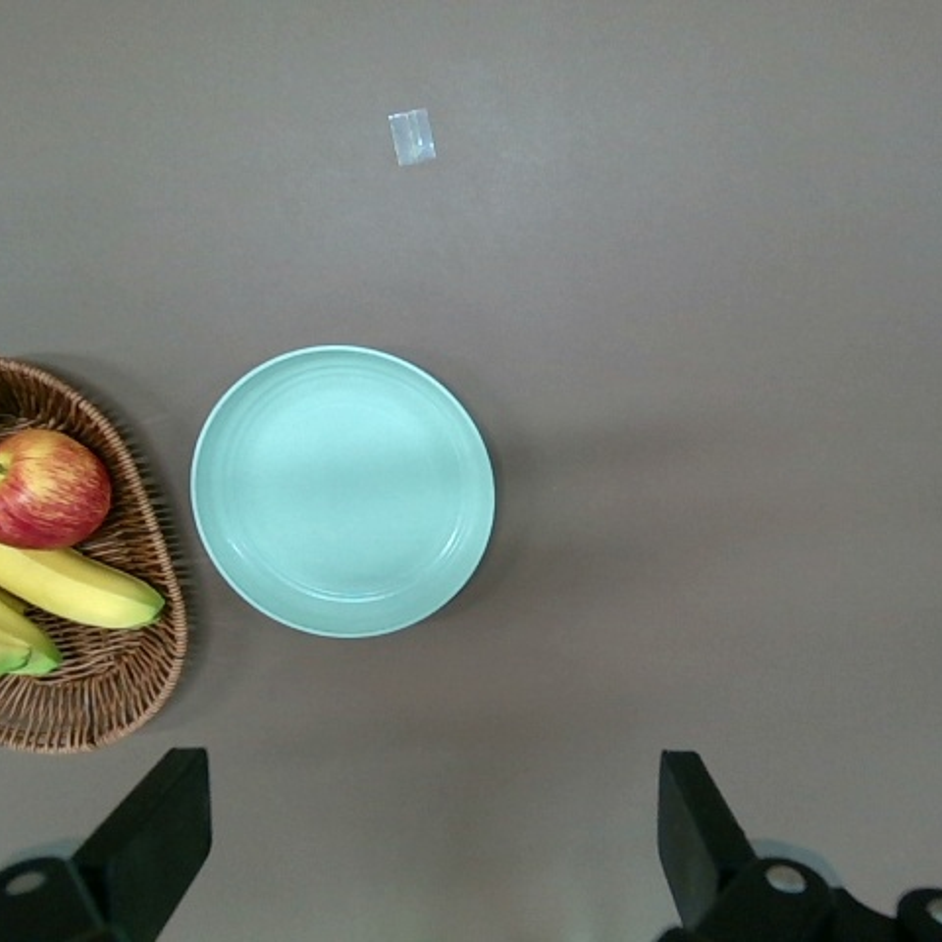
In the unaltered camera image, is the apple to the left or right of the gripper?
left

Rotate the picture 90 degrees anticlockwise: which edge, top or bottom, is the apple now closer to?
bottom

